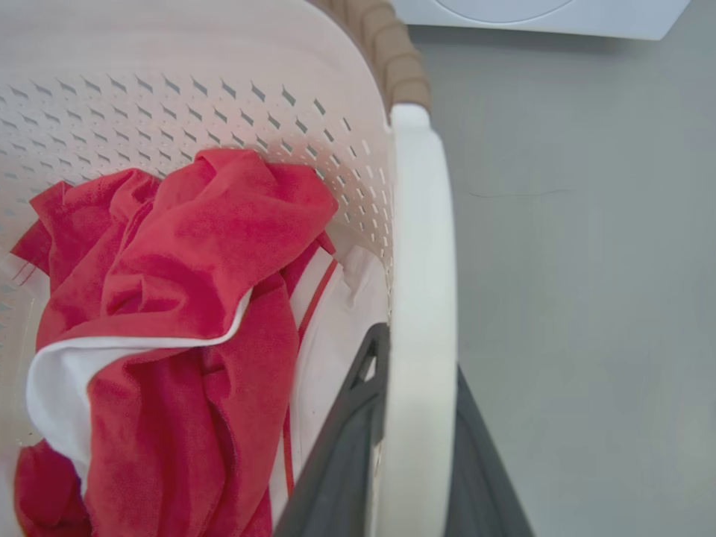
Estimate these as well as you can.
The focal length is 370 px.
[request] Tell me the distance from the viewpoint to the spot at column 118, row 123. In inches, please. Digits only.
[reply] 7.1
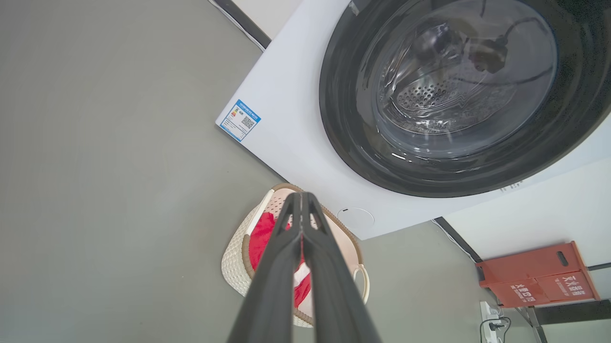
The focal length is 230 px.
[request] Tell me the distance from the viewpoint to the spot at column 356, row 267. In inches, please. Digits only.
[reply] 22.5
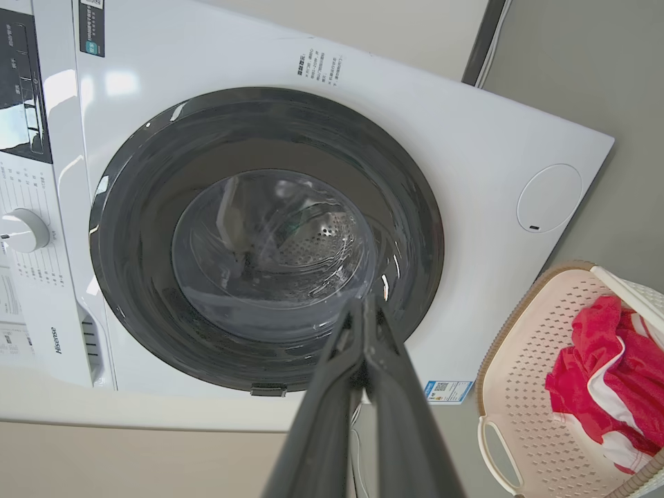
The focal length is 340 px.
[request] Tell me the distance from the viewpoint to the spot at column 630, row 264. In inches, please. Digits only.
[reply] 17.6
